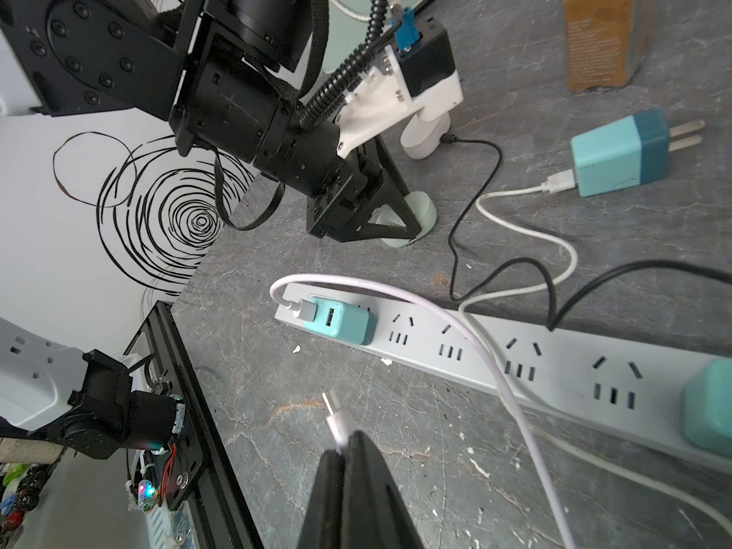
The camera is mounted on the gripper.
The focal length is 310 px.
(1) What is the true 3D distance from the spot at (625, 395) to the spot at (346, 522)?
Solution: 187 millimeters
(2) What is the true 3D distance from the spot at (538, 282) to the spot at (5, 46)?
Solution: 356 millimeters
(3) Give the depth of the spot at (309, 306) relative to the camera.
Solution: 283 millimeters
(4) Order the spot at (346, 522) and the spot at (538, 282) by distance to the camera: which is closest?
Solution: The spot at (346, 522)
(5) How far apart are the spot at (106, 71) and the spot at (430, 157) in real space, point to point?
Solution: 321 millimeters
